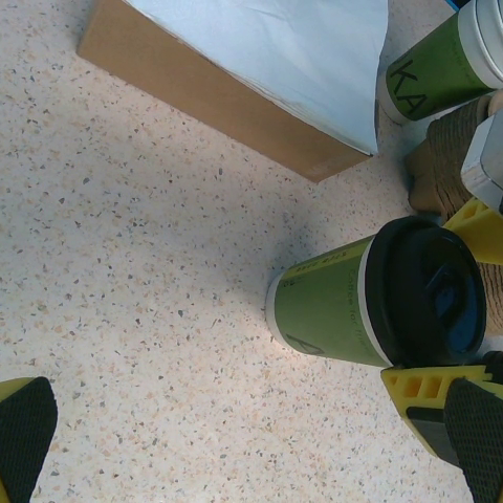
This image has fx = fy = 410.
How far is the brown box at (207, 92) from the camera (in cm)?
28.0
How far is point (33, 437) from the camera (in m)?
0.08
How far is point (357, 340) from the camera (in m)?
0.21
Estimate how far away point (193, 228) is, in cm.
27.1
